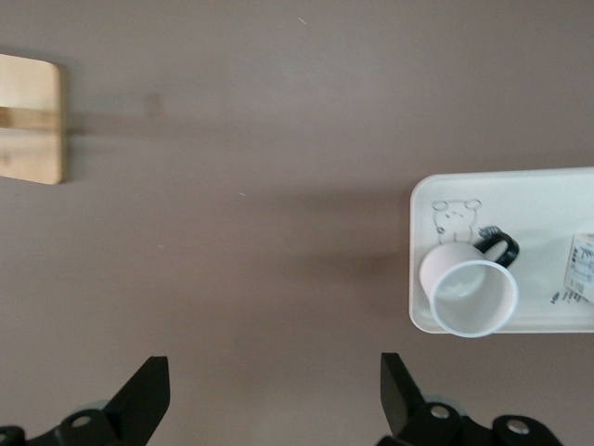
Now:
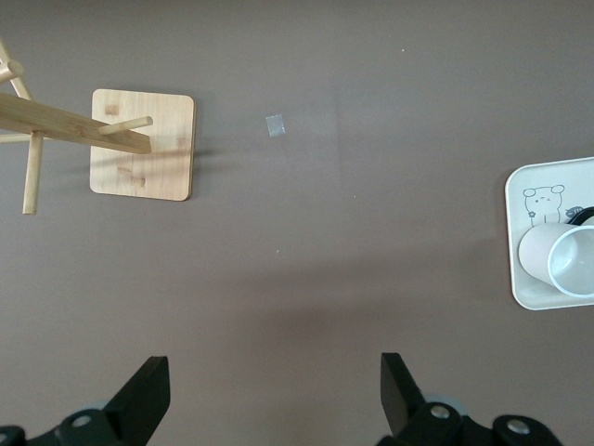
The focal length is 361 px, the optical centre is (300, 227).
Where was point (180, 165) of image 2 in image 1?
[47, 145]
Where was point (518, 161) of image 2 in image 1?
[431, 168]
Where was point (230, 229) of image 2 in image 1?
[109, 220]
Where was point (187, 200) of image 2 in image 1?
[61, 184]
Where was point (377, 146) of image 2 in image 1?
[269, 138]
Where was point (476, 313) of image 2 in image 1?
[370, 328]
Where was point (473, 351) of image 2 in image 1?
[364, 365]
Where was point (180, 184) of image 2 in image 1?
[49, 166]
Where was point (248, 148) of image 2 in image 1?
[124, 129]
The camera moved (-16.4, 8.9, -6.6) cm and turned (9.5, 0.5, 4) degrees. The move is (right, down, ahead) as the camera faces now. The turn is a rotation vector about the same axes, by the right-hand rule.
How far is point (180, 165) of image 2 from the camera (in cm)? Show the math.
Same point in image 1: (47, 145)
Lens distortion: small
Without the rotation = (47, 145) rotated by (-9.5, -0.5, -4) degrees = (44, 223)
Shift in x = 44 - 180 = -136 px
Pixels from centre = 44 - 300 = -256 px
Depth = (focal length * move right - pixels from centre * move ahead) / shift = (361 * (-16.4) - (-256) * (-6.6)) / (-136) = (-5920.4 - 1689.6) / (-136) = -7610 / (-136) = 56.0 cm
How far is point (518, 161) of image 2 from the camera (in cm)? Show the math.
Same point in image 1: (431, 168)
Lens distortion: small
Without the rotation = (431, 168) rotated by (-9.5, -0.5, -4) degrees = (423, 220)
Shift in x = 423 - 518 = -95 px
Pixels from centre = 423 - 300 = 123 px
Depth = (focal length * move right - pixels from centre * move ahead) / shift = (361 * (-16.4) - 123 * (-6.6)) / (-95) = (-5920.4 - (-811.8)) / (-95) = -5108.6 / (-95) = 53.8 cm
